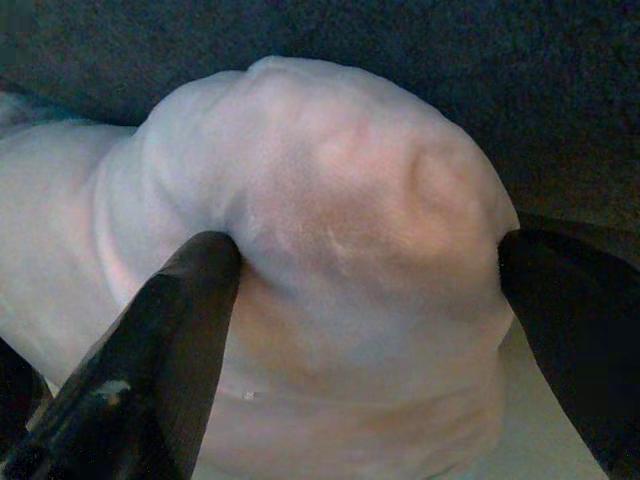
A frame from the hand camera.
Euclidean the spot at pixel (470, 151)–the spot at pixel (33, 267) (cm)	14.8
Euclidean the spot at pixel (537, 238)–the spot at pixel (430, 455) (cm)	13.2
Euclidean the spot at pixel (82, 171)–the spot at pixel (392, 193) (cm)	11.3
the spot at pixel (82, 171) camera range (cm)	13.7
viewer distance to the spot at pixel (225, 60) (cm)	10.8
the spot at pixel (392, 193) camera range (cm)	7.9
